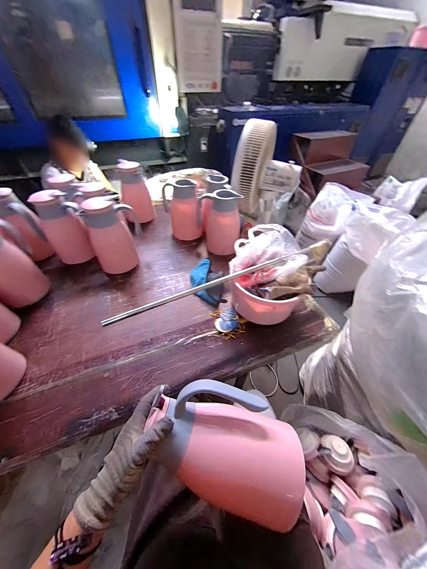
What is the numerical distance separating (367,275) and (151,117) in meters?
1.953

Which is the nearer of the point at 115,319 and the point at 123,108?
the point at 115,319

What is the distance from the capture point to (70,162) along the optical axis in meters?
1.341

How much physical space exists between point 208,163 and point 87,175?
121.6 centimetres

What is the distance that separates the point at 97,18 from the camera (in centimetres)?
121.8

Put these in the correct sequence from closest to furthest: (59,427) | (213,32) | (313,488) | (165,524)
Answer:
(165,524) < (59,427) < (313,488) < (213,32)

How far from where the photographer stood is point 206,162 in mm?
2157

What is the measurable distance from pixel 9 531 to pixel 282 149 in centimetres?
326.5

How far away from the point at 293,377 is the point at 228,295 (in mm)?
826

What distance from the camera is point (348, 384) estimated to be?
64.0 cm

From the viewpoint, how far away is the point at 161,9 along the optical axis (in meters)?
1.240

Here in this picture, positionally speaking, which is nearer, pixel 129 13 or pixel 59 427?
pixel 59 427

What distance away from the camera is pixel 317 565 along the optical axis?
359mm

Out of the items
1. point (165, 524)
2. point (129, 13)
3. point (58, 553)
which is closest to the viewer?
point (58, 553)

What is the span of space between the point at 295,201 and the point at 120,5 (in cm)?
193.7

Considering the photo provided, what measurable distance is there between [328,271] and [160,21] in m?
2.059

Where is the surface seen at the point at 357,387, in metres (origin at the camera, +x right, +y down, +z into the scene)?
(0.442, 0.317, 0.618)

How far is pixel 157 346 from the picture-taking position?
1.839 feet

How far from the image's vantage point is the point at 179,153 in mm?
2063

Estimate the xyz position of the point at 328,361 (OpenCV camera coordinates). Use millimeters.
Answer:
(445, 297, 777)

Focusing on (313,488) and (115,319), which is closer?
(115,319)

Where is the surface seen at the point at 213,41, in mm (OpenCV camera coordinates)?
(-1, -1806, 1492)

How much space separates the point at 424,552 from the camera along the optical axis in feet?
1.076
